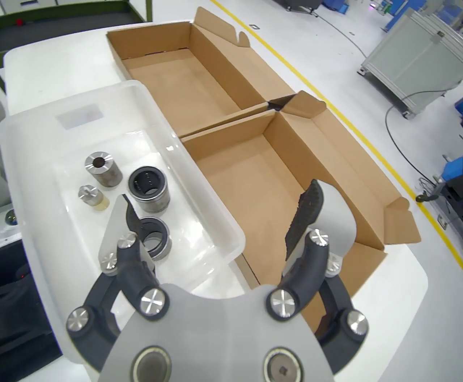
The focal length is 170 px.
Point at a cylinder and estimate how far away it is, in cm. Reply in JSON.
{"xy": [102, 168], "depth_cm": 25.2}
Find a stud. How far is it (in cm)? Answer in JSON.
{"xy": [90, 196], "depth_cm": 23.8}
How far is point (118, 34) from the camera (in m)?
0.36
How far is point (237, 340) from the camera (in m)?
0.05
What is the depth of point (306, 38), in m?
2.27
